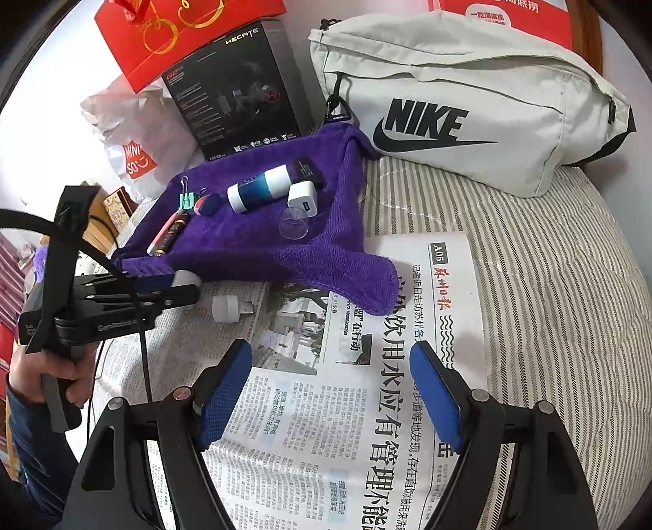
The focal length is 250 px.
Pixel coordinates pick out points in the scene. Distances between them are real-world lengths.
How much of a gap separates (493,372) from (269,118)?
0.445 m

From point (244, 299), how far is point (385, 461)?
0.173m

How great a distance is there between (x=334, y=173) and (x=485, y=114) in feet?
0.609

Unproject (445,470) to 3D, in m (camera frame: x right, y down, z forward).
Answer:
(0.066, 0.111, 0.101)

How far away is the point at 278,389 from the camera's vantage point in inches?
6.38

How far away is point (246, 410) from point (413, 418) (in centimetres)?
11.5

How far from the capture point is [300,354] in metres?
0.175

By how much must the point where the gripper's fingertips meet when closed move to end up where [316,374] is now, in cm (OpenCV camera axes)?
(-1.2, 3.0, 3.4)

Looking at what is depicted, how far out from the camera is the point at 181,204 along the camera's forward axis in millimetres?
340

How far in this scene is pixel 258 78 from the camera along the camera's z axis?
0.282 m

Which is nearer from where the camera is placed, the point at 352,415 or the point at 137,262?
the point at 352,415

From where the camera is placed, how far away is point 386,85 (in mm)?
205

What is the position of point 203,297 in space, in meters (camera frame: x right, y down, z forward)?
(-0.130, 0.019, 0.231)

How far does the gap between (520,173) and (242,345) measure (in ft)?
0.924

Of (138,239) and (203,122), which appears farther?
(203,122)

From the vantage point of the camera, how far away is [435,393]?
8.1 centimetres

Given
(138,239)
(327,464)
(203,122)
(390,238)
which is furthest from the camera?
(203,122)

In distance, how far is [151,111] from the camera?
288 mm

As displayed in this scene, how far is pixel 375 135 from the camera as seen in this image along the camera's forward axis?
0.859ft

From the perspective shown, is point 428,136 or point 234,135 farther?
point 234,135

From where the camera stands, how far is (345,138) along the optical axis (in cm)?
27.0

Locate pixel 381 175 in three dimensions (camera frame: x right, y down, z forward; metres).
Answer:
(0.060, -0.122, 0.276)

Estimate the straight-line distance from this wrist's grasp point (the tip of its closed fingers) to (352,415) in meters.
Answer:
0.052

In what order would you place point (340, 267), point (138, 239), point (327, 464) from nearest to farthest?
point (327, 464)
point (340, 267)
point (138, 239)

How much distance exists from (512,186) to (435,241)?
0.420 ft

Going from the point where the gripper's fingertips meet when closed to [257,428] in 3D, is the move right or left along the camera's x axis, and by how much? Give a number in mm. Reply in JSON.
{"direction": "left", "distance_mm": 52}

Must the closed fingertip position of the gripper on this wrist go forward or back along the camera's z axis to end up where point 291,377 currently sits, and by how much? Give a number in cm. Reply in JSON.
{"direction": "forward", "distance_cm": 3.6}
